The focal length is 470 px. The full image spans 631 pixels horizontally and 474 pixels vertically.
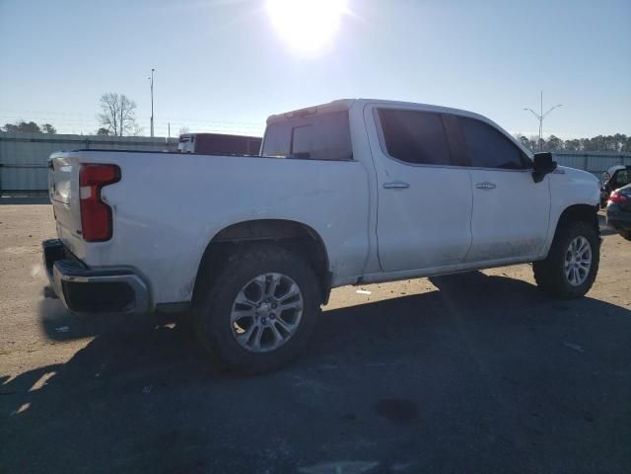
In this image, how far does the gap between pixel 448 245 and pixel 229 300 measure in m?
2.10

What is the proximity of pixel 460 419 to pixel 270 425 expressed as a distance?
113cm

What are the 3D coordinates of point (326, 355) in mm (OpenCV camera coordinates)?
(91, 952, 3793)

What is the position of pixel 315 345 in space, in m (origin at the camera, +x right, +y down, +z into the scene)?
(0.00, 0.92, 4.03)

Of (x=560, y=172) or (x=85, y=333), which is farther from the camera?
(x=560, y=172)

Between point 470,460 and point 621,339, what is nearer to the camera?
point 470,460

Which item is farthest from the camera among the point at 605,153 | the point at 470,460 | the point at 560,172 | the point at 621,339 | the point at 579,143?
the point at 579,143

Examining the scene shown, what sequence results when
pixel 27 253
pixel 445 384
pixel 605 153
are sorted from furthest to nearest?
pixel 605 153 → pixel 27 253 → pixel 445 384

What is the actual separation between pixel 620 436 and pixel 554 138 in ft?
192

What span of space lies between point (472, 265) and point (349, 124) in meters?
1.83

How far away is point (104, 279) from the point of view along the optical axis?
2807 mm

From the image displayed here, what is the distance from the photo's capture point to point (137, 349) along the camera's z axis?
12.9ft

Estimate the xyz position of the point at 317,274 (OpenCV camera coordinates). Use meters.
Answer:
(0.02, 0.29, 3.77)

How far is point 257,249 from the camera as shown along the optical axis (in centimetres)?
337

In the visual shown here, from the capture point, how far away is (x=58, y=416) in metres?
2.83

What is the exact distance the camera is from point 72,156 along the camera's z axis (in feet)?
9.61

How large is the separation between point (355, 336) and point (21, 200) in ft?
69.0

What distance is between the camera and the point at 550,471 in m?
2.34

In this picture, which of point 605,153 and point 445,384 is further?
point 605,153

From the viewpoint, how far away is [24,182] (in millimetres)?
23609

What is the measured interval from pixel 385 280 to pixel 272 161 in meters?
1.46

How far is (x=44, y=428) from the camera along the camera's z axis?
2.70 metres

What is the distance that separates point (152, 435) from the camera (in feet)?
8.60
